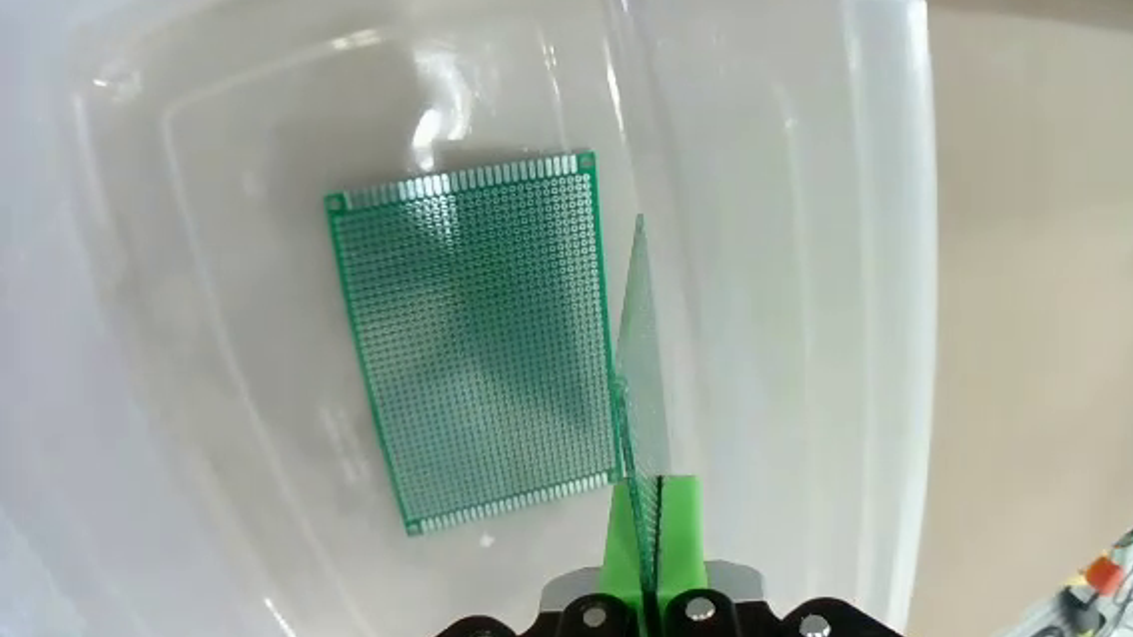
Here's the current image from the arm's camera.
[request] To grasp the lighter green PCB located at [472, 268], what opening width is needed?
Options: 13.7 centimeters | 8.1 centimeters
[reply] 8.1 centimeters
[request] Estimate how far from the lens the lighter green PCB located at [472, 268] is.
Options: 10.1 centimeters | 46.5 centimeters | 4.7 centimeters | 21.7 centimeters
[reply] 21.7 centimeters
